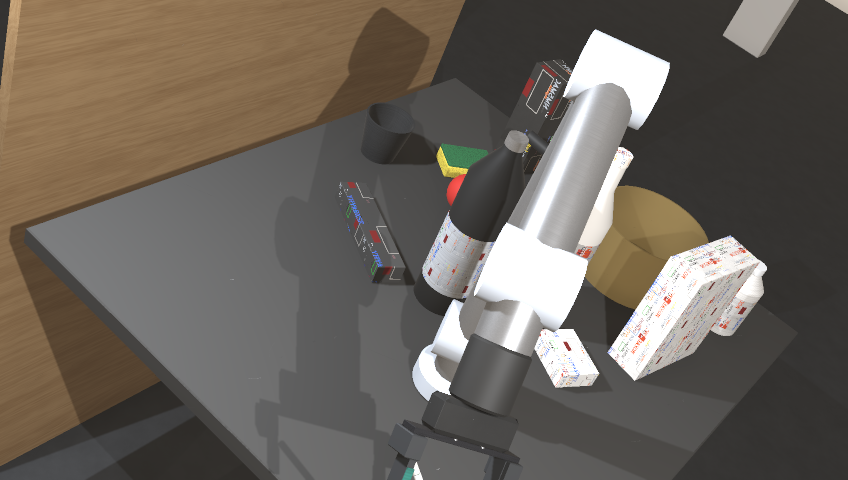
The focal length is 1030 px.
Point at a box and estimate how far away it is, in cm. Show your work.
Position in the image: (682, 306)
Edges: (630, 376), (731, 237)
Apparent size = √((731 − 630)² + (376 − 237)²) = 172 px
Actual size ≈ 26.7 cm
Depth = focal length × actual size / apparent size = 1030 × 26.7 / 172 = 159.9 cm
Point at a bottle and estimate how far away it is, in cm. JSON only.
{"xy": [472, 225], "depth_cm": 146.2}
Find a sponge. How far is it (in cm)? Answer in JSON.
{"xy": [457, 159], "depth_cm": 185.7}
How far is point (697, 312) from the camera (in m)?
1.566
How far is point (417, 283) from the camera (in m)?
1.577
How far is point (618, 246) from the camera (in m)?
1.703
